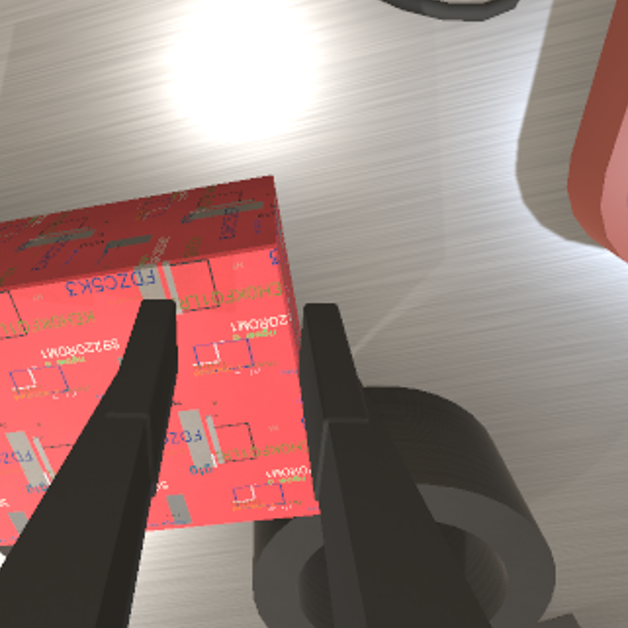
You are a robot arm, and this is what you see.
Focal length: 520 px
(1) With the box at (57, 337) as zero, what's the depth of point (394, 89)? No need to be exact.
Solution: approximately 3 centimetres
(2) how far the box at (57, 337) from point (357, 192)
No need to be exact.
Solution: approximately 11 centimetres
(3) Can you tell how far point (10, 65) is from the camera? No need to be exact.
Solution: approximately 14 centimetres
(4) So how far away from us is point (437, 75) in this picture? No need to be exact.
Solution: approximately 16 centimetres
(5) Work out how far point (544, 73) is from the camera's viewpoint. No need to be exact.
Solution: approximately 16 centimetres
(6) Which one is more distant from the lens: point (237, 448) or point (437, 314)?
Solution: point (437, 314)
(7) Is point (357, 192) more than 45 centimetres from where the picture was taken?
Solution: nope
